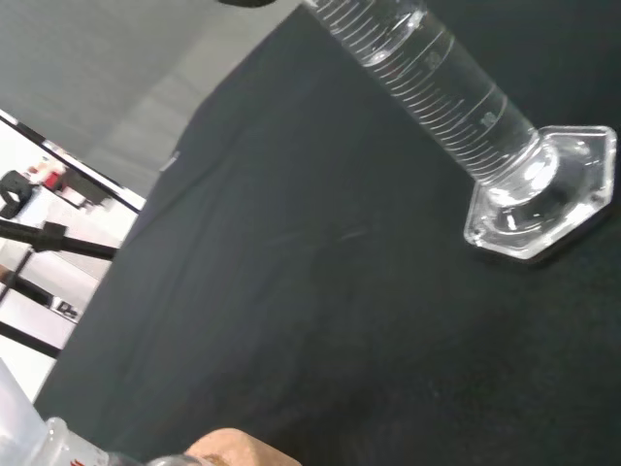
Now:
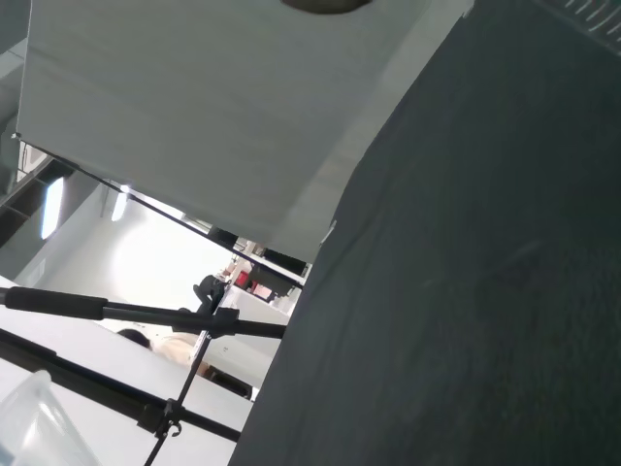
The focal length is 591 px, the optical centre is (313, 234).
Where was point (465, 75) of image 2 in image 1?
[323, 50]
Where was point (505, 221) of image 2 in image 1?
[340, 206]
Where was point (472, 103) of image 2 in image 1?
[326, 83]
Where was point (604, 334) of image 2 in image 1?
[396, 312]
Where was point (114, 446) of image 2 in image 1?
out of view
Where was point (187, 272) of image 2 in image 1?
out of view
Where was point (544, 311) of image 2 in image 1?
[360, 286]
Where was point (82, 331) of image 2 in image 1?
out of view
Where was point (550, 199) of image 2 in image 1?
[377, 198]
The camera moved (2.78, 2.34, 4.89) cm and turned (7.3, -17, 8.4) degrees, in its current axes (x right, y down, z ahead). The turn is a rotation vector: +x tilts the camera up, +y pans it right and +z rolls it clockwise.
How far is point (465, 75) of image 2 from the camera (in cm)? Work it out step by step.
In image 1: (323, 50)
Lens distortion: small
Without the rotation = (323, 50) rotated by (-7.3, 17, -8.4) degrees = (478, 111)
Parallax in y = 111 - 75 = 36 px
Pixels from centre = 111 - 234 = -123 px
Depth = (focal length · move down - pixels from centre · move ahead) / parallax = (591 · 2.34 - (-123) · 4.89) / 36 = (1382.94 - (-601.47)) / 36 = 1984.41 / 36 = 55.1 cm
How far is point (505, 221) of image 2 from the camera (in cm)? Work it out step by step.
In image 1: (340, 206)
Lens distortion: small
Without the rotation = (340, 206) rotated by (-7.3, 17, -8.4) degrees = (524, 265)
Parallax in y = 265 - 221 = 44 px
Pixels from centre = 265 - 234 = 31 px
Depth = (focal length · move down - pixels from centre · move ahead) / parallax = (591 · 2.34 - 31 · 4.89) / 44 = (1382.94 - 151.59) / 44 = 1231.35 / 44 = 28.0 cm
